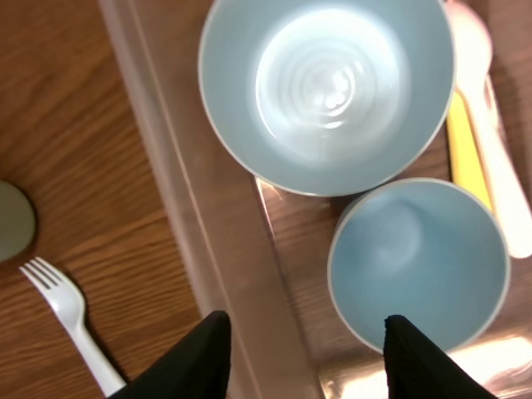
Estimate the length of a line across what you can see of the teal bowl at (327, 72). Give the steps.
Actual size ≈ 11.8 cm
Edges: (203, 98), (450, 98)
Size in the image = 450 - 203 = 247 px
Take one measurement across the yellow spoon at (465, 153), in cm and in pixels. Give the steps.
Actual size ≈ 1.6 cm
Edges: (450, 157), (477, 151)
Size in the image = sqrt((477 - 450)^2 + (157 - 151)^2) = 28 px
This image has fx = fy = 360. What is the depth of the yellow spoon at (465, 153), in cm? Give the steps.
Depth = focal length * actual size / size in the image = 360 * 1.6 / 28 = 20.6 cm
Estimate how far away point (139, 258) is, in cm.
25.4
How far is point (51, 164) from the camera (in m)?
0.254
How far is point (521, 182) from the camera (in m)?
0.224
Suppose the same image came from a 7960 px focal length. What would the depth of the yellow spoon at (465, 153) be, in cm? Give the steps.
Depth = focal length * actual size / size in the image = 7960 * 1.6 / 28 = 454.9 cm
